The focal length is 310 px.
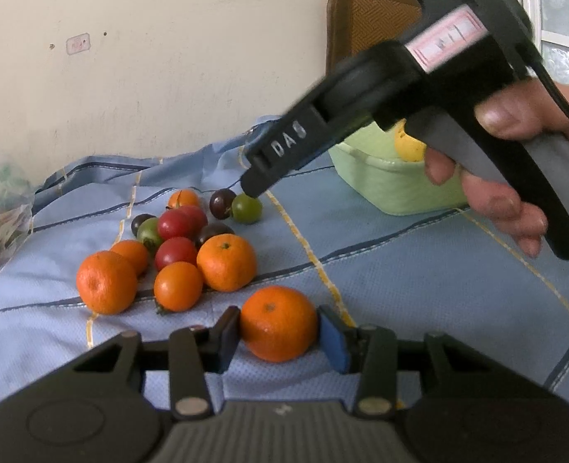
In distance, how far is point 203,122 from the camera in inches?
15.82

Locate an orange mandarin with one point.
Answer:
(278, 323)

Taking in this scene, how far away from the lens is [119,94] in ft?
1.097

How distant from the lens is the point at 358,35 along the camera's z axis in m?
0.381

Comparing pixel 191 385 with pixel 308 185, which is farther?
pixel 308 185

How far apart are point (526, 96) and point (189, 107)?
39.3cm

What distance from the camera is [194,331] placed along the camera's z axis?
0.100 metres

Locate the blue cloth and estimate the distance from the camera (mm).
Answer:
(421,289), 175 mm

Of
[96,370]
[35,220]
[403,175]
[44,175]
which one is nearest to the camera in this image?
[96,370]

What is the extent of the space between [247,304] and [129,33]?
14.78 inches

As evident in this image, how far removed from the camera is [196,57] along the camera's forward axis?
0.349 m

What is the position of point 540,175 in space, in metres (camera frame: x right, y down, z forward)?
(0.104, -0.024, 0.092)

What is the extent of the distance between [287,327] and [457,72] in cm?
12.2

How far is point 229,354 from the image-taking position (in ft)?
0.359

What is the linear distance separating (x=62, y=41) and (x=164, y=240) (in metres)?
0.325

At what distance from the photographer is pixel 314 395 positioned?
0.125 metres

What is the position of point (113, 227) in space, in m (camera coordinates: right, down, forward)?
(-0.167, -0.005, 0.269)

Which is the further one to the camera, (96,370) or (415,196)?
(415,196)

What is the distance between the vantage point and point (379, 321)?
15.8 cm
